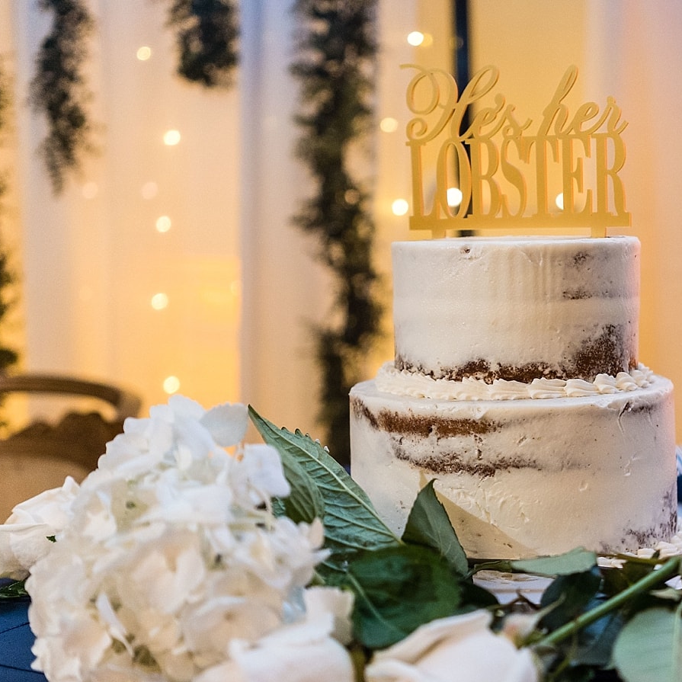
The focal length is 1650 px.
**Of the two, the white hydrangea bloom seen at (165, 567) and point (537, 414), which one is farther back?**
Point (537, 414).

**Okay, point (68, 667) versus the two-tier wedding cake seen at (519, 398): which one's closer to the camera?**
Point (68, 667).

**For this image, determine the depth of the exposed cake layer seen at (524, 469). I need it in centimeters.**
Approx. 100.9 cm.

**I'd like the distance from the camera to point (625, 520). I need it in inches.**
Approx. 40.9 in.

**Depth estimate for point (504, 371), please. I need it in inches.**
Approx. 40.8 in.

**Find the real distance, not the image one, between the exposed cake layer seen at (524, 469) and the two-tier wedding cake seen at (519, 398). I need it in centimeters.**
Approx. 4.5 cm.

